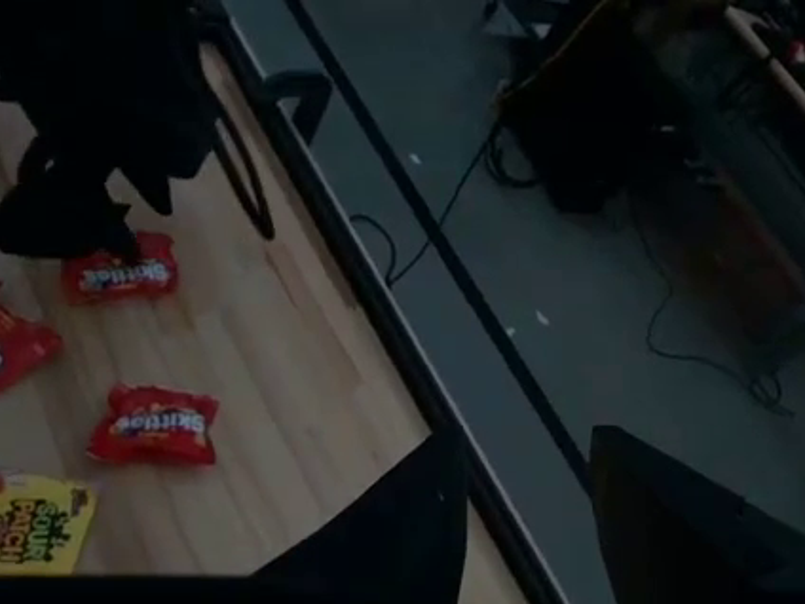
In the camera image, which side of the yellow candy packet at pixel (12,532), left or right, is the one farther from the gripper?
Left
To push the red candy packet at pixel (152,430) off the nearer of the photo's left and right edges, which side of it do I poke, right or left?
Right
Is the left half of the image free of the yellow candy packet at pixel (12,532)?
No
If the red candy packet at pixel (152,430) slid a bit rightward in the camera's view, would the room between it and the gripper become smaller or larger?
Smaller
